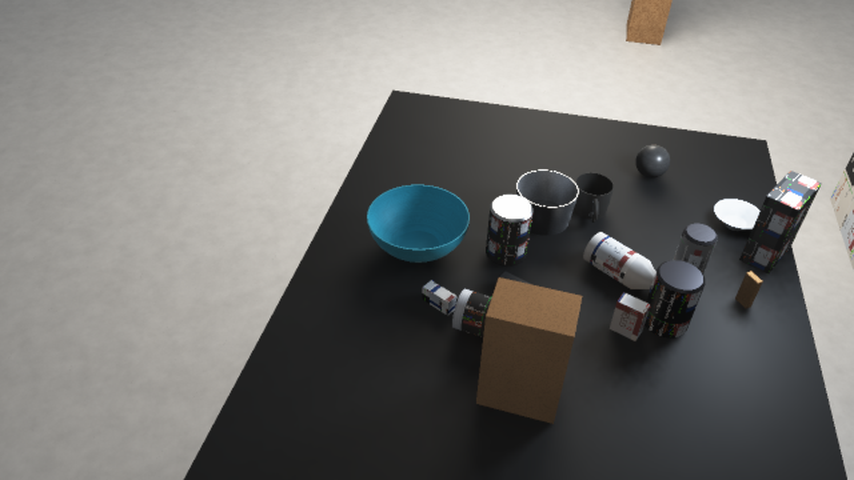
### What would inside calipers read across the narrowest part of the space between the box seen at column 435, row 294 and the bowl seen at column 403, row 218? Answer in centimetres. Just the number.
3.8

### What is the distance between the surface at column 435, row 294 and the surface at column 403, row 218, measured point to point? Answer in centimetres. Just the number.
21.2

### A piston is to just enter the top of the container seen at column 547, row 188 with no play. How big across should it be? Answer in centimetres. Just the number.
11.2

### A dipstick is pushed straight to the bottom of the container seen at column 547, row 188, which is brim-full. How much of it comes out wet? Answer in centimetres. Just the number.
6.7

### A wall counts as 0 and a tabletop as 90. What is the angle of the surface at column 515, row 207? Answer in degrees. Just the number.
90

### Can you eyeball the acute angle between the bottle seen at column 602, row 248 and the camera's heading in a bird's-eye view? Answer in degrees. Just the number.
44

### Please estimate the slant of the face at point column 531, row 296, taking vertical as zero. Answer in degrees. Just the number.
90

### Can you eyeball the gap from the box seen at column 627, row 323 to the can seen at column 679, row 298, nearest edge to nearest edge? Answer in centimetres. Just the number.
1.0

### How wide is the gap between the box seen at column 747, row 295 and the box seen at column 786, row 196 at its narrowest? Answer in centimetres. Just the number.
8.9

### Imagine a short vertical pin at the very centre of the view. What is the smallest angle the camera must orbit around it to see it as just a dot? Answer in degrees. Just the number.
49

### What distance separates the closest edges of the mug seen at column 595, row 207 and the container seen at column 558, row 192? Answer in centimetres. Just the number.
0.8

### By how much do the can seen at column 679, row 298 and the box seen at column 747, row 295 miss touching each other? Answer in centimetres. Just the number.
11.0

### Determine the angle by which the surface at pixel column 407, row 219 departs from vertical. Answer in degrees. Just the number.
48

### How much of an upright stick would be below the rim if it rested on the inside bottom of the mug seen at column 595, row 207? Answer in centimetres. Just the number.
5.9

